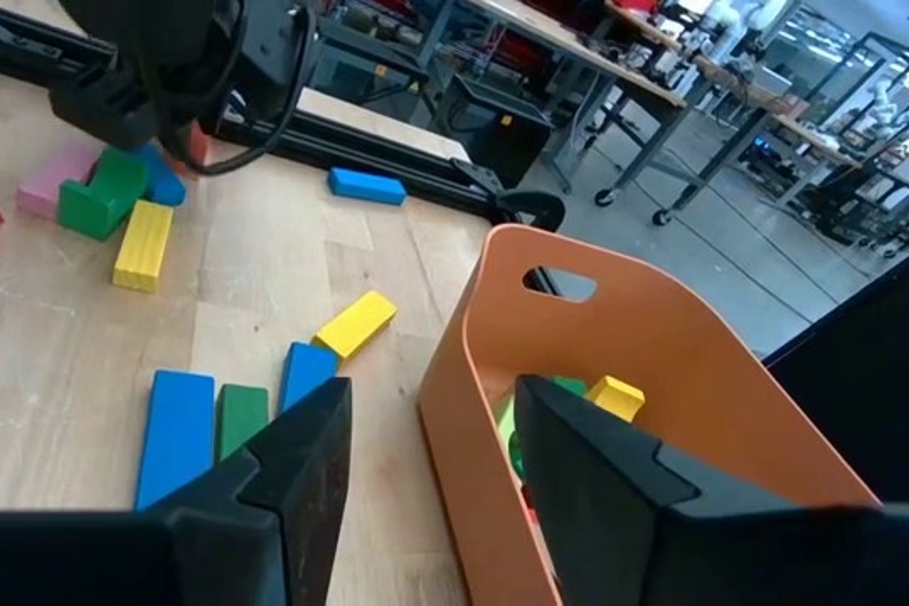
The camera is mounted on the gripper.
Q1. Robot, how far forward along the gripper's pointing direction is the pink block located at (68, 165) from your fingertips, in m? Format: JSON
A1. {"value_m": 0.259}

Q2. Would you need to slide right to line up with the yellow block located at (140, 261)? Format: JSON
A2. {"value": false}

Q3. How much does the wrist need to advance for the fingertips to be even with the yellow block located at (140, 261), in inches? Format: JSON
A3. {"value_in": 8.2}

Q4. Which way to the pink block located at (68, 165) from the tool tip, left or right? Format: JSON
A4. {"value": "left"}

